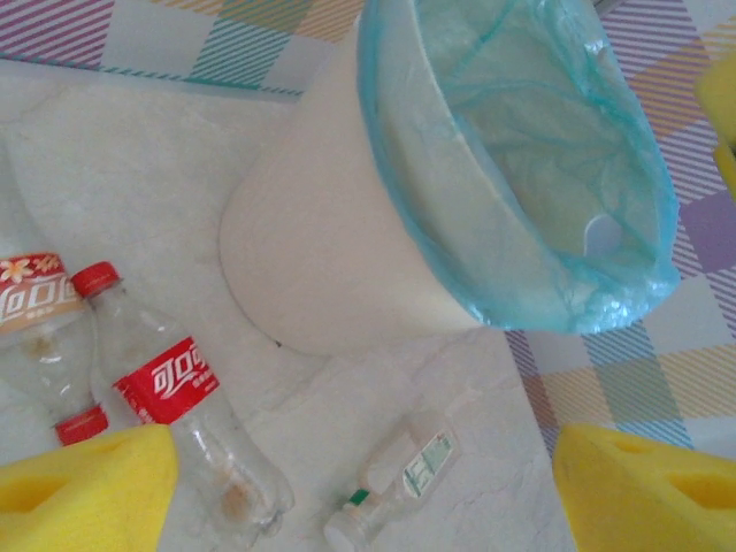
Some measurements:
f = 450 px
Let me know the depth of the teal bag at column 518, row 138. Maybe 41.9 cm.
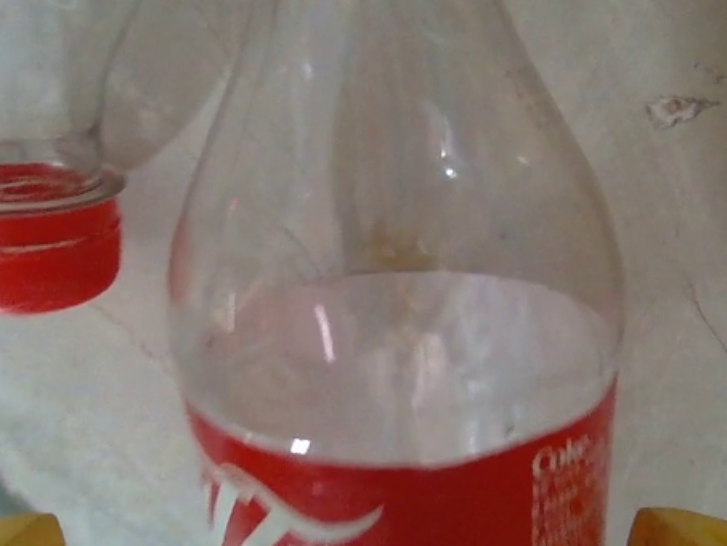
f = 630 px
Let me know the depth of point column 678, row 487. Maybe 13.4 cm.
